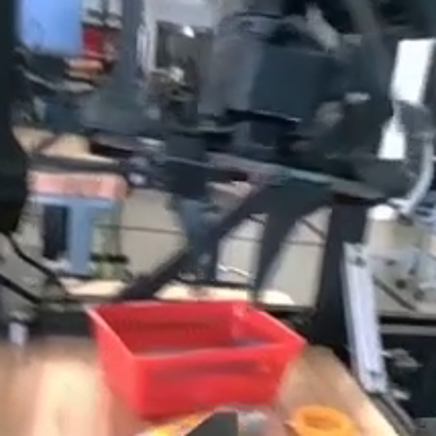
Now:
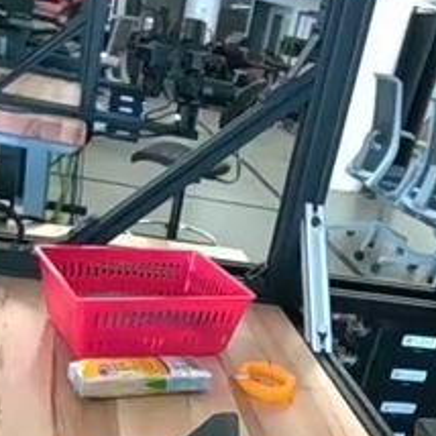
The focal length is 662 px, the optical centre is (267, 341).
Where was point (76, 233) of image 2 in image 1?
[126, 290]
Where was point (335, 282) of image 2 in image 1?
[383, 319]
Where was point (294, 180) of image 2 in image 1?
[333, 221]
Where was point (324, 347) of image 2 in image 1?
[377, 386]
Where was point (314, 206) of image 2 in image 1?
[356, 246]
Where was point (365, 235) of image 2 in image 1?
[406, 263]
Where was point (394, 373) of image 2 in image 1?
out of view
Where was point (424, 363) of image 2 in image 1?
out of view
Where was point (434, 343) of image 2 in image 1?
out of view
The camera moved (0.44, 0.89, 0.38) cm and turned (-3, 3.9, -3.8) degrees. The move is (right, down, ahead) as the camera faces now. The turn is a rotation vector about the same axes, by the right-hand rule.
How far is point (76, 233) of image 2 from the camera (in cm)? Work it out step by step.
In image 1: (126, 290)
Lens distortion: small
Corrected for the turn = (126, 290) rotated by (3, -3.9, 3.8) degrees = (82, 243)
Parallax in y = 243 - 233 = 10 px
Pixels from centre = 243 - 341 = -98 px
Depth = (focal length · move down - pixels from centre · move ahead) / parallax = (662 · 0.89 - (-98) · 0.38) / 10 = (589.18 - (-37.24)) / 10 = 626.42 / 10 = 62.6 cm
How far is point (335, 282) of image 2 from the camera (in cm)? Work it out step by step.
In image 1: (383, 319)
Lens distortion: small
Corrected for the turn = (383, 319) rotated by (3, -3.9, 3.8) degrees = (340, 291)
Parallax in y = 291 - 282 = 9 px, too small to triangulate
Estimated depth ≈ 74.9 cm
